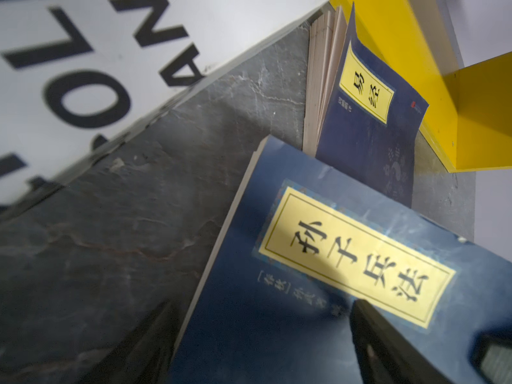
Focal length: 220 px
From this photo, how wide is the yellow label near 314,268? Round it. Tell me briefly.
3cm

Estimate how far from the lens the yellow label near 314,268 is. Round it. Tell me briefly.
The depth is 10cm.

